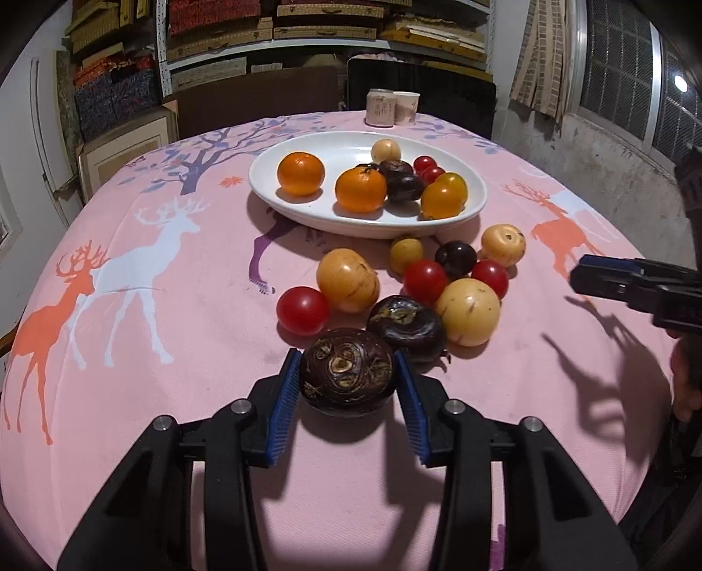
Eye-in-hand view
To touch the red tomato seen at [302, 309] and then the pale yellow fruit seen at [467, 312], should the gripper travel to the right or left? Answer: right
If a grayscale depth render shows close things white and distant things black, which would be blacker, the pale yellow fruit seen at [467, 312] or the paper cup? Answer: the paper cup
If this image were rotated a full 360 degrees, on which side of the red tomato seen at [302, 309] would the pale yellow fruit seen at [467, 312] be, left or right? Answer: right
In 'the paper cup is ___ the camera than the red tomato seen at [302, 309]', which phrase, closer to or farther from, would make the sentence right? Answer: farther from
